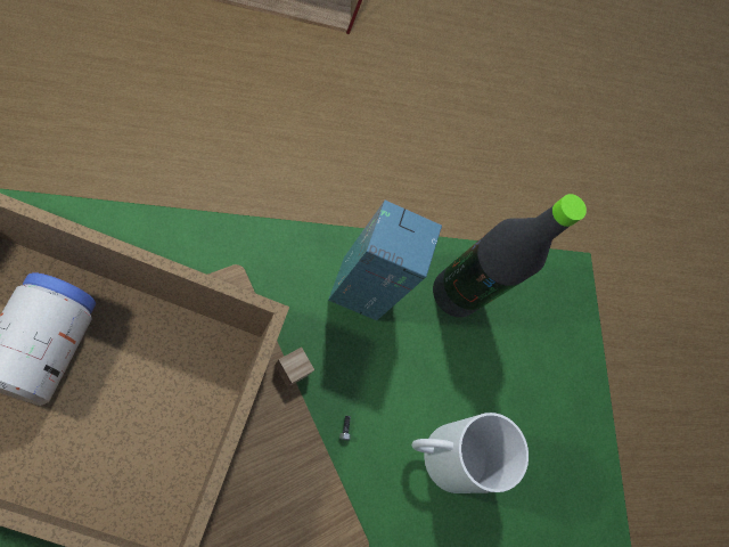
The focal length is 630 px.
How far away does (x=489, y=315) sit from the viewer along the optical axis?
0.94m

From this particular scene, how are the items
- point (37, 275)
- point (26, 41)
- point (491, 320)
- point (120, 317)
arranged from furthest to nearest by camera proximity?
point (26, 41), point (491, 320), point (120, 317), point (37, 275)

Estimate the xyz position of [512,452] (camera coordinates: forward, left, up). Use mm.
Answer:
(799, -186, -226)

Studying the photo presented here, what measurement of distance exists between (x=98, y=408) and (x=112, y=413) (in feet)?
0.05

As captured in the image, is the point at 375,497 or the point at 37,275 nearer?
the point at 37,275

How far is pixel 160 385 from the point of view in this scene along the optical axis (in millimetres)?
776

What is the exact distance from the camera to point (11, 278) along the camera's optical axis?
30.25 inches

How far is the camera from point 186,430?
76.7cm

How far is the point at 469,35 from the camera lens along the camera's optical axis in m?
2.32

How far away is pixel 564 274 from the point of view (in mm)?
1006

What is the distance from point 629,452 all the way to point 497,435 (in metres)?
1.33

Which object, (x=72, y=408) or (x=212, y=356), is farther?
(x=212, y=356)

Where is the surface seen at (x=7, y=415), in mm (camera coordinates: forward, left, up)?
(719, 405, -161)

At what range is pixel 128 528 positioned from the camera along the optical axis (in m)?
0.72

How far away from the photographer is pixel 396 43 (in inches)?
87.22

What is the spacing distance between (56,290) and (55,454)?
18.8 centimetres

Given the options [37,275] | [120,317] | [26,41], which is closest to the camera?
[37,275]

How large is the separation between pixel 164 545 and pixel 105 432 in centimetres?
14.6

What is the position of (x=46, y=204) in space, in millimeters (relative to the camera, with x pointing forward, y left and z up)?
(814, 409, 88)

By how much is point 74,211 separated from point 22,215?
138 millimetres

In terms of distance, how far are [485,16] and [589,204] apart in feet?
2.66

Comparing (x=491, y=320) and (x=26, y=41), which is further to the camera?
(x=26, y=41)

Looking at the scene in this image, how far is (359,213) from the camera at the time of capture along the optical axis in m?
1.95
